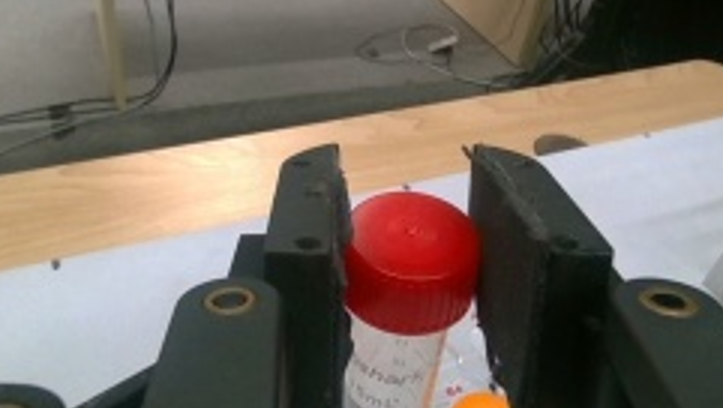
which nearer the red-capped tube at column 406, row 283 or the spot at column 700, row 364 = spot at column 700, row 364
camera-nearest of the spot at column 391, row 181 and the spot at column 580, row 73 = spot at column 391, row 181
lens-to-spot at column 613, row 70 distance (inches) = 60.3
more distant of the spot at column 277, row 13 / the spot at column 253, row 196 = spot at column 277, row 13
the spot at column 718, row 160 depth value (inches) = 18.2
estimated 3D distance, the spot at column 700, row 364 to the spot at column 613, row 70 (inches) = 63.1
